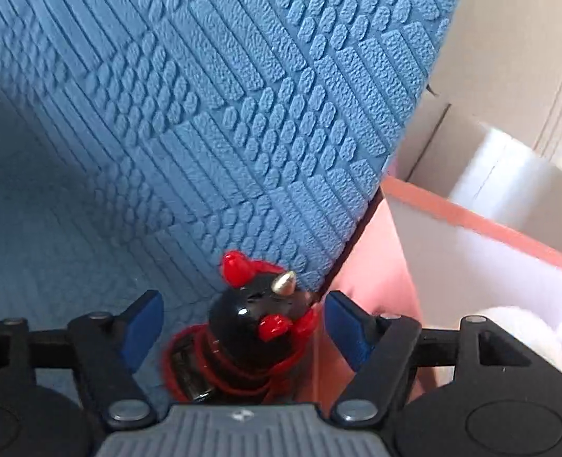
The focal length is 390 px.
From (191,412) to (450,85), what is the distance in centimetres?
26.3

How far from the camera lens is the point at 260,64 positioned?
163mm

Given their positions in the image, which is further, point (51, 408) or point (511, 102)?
point (511, 102)

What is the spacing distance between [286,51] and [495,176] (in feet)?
2.479

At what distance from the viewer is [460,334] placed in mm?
85

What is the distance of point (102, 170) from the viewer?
0.197m

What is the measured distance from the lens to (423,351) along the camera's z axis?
90mm

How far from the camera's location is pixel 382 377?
0.227 feet

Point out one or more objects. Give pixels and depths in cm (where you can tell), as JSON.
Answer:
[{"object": "pink box", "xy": [499, 232], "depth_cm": 26.7}, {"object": "black-and-red figurine", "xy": [248, 337]}]

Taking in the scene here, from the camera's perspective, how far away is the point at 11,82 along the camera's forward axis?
0.565 ft

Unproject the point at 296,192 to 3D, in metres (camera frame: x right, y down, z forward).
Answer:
(0.007, -0.017, 0.189)

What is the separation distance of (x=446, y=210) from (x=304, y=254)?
124 millimetres

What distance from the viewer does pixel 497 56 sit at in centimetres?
22.8

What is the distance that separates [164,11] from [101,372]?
0.158 metres

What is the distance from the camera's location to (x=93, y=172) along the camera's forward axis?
7.81 inches

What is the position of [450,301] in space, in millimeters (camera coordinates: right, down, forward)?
(126, 55, 266)

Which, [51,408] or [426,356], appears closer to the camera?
[51,408]

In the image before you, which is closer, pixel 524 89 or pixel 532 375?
pixel 532 375
